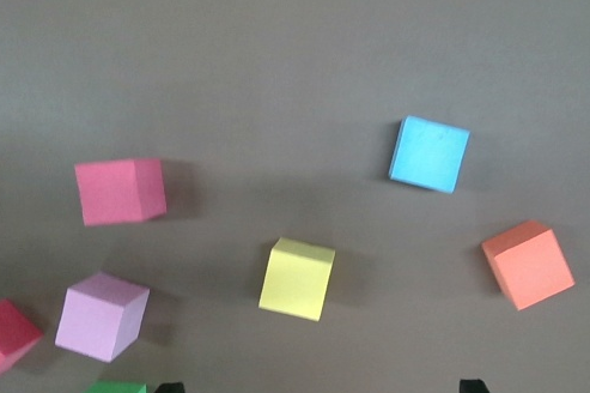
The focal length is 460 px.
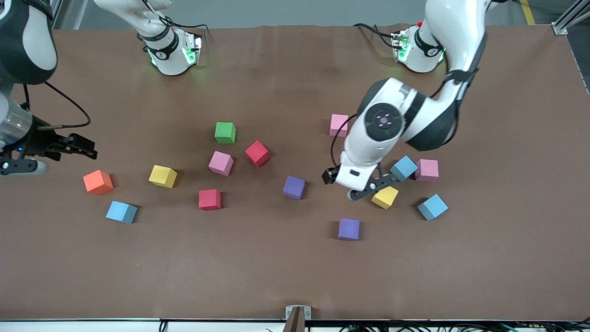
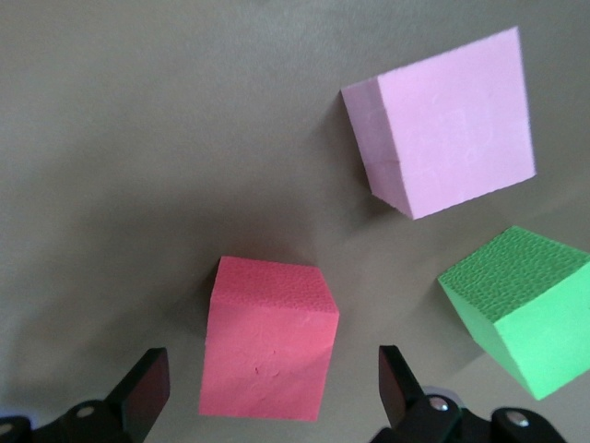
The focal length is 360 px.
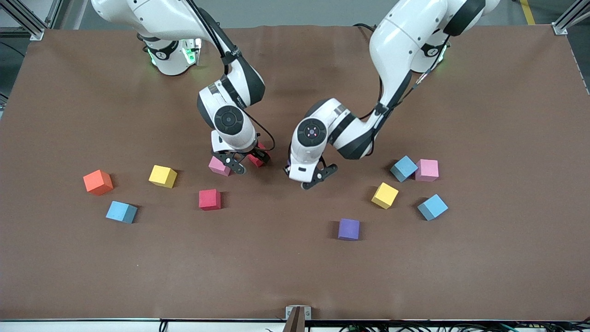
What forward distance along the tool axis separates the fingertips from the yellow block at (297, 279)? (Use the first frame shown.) It's 29 cm.
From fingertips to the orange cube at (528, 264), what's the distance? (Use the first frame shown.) approx 34 cm
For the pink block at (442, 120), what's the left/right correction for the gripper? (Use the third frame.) That's 7 cm right.
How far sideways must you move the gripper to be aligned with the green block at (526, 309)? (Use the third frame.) 12 cm right, roughly.
